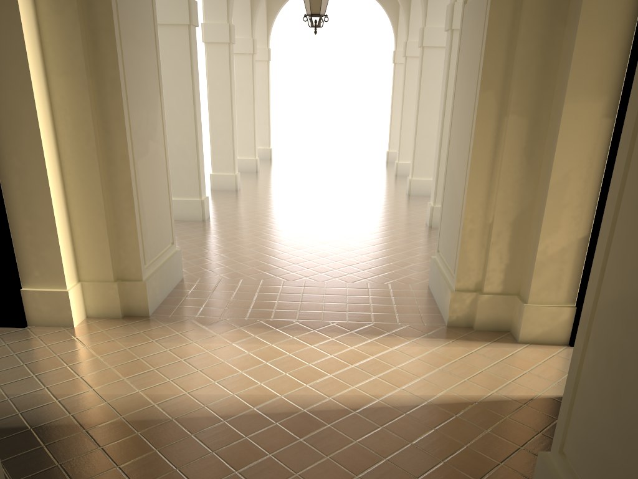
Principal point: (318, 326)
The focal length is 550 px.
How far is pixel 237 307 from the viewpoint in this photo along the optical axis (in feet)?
22.2

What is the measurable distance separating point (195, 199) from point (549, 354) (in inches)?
310

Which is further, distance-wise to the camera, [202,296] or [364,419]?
[202,296]

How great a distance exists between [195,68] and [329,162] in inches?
450

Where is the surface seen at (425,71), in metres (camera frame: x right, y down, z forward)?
(2.63, -6.31, 13.50)

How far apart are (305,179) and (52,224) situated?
12.0 metres

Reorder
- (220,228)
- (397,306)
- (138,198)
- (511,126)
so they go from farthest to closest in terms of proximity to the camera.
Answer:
(220,228), (397,306), (138,198), (511,126)

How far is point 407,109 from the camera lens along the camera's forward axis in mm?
17403

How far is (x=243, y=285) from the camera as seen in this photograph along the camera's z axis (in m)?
7.56

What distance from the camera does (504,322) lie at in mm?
6218

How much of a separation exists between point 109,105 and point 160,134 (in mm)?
1196

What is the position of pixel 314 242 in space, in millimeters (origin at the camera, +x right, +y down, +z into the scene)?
(-84, -1518, 9828)

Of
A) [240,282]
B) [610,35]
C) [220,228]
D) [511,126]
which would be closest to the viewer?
[610,35]

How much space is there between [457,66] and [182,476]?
5605 millimetres

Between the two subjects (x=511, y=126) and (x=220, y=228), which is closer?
(x=511, y=126)

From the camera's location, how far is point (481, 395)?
16.1 feet

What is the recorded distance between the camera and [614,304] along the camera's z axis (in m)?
2.66

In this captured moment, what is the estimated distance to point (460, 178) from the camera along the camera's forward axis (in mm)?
6118

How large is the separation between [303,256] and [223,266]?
137 cm

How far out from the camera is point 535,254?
5670 mm

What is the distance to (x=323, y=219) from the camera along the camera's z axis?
11.7 metres

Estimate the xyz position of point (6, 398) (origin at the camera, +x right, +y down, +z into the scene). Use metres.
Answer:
(-2.68, 0.62, 4.69)

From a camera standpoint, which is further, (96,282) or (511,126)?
(96,282)
